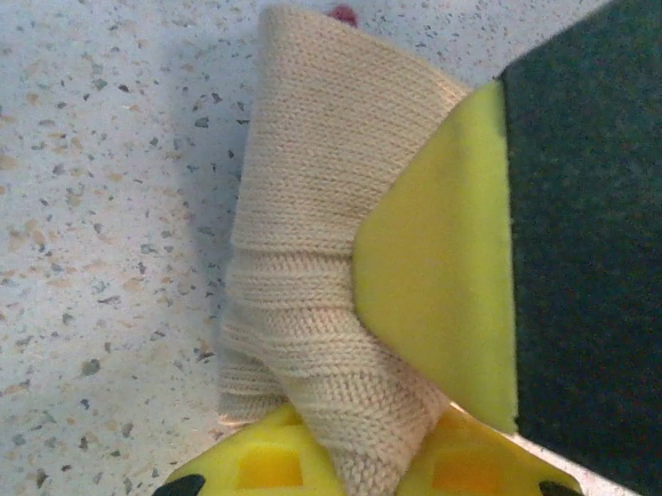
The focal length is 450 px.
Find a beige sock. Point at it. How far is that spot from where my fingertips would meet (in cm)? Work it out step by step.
Where the fingertips would meet: pixel (369, 430), depth ~ 9.3 cm
Beige sock: pixel (347, 106), depth ~ 7.6 cm
Ahead = object depth - fingertip depth = 7.6 - 9.3 = -1.7 cm
Right of the fingertips ~ -0.4 cm
Down from the fingertips ~ -6.2 cm
Total distance = sqrt(ahead**2 + right**2 + down**2) = sqrt((-1.7)**2 + (-0.4)**2 + (-6.2)**2) = 6.4 cm
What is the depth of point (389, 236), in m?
0.062
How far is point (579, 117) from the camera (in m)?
0.040
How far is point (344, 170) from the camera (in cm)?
7.6
